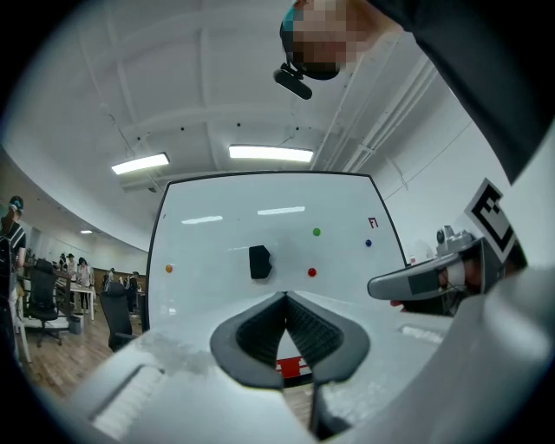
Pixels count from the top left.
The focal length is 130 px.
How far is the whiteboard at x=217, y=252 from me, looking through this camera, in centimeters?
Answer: 46.3 centimeters
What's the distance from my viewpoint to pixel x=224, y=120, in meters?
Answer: 1.890 meters
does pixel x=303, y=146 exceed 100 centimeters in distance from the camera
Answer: yes
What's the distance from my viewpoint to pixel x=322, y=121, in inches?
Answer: 80.9 inches
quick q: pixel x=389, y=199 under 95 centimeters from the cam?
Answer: no
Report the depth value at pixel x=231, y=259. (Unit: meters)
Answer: 0.457 meters
